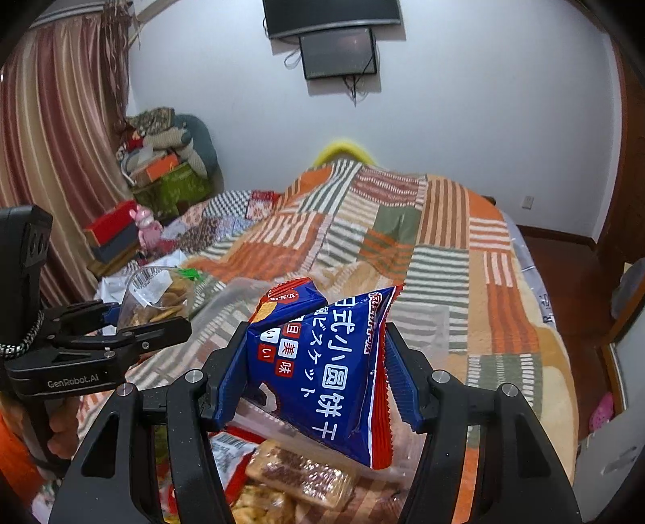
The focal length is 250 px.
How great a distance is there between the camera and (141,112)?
1.417 meters

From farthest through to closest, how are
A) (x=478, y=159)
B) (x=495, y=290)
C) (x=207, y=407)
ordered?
1. (x=478, y=159)
2. (x=495, y=290)
3. (x=207, y=407)

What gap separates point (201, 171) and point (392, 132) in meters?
1.236

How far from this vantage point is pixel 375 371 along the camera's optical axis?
0.096 m

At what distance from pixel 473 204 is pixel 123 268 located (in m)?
1.254

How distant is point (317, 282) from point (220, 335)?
179mm

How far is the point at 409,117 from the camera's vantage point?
114.0 centimetres

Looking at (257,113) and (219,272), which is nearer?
(219,272)

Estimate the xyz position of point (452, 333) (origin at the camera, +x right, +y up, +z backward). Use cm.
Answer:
(18.7, -9.0, -29.4)

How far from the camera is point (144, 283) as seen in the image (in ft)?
0.475

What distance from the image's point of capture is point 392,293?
4.63 inches

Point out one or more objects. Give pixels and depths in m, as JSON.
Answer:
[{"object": "blue biscuit bag", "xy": [323, 371], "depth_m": 0.094}]

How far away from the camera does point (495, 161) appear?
1117 mm

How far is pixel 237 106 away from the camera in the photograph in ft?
4.298

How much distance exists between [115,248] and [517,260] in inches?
55.88

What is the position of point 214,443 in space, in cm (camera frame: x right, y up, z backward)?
(-8.5, -14.8, -15.9)

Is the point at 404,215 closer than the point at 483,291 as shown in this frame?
No

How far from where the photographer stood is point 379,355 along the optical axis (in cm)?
10.0
